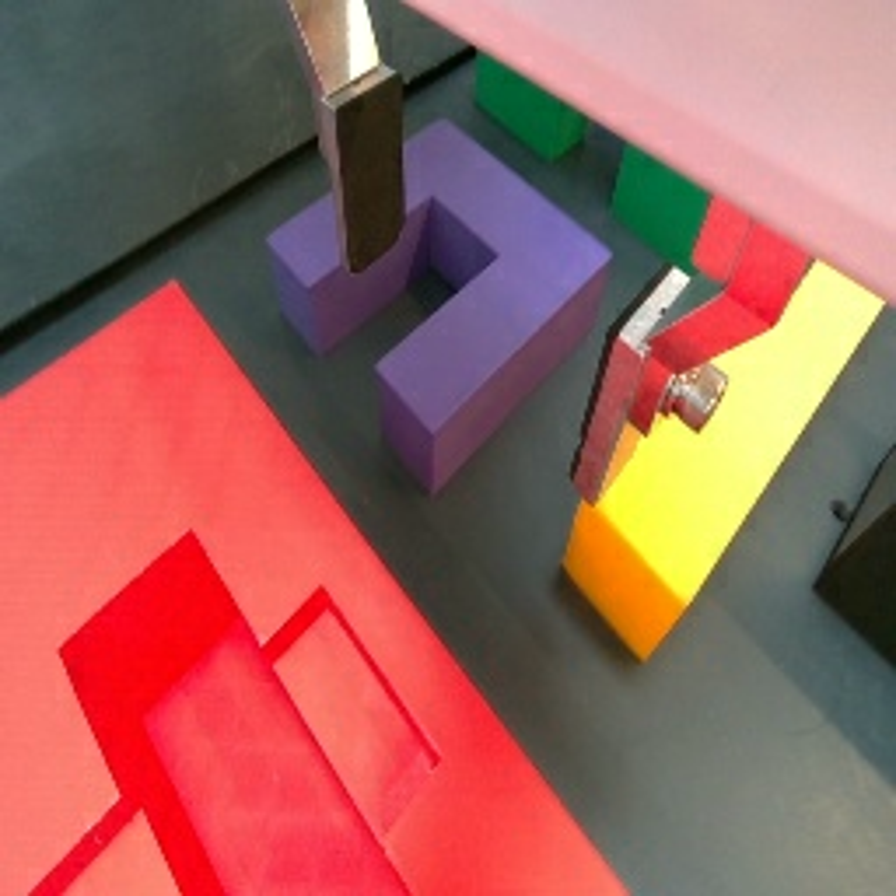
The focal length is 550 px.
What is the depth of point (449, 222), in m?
0.233
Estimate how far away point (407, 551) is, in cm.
19.4
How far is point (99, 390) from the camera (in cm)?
15.3
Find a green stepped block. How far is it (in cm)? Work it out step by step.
Location: (533, 117)
Opposite edges: (476, 78), (575, 144)
Size in the image = sqrt((575 - 476)^2 + (144 - 78)^2) = 119 px
Physical size ≈ 6.4 cm
Distance from the camera = focal length * physical size / size in the image = 550 * 6.4 / 119 = 29.6 cm
